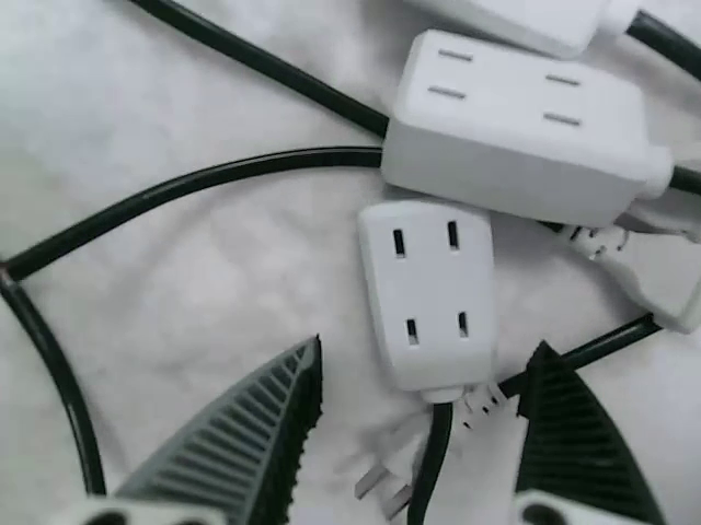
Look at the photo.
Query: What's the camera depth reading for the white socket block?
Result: 10.7 centimetres
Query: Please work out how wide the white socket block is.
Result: 2.7 centimetres
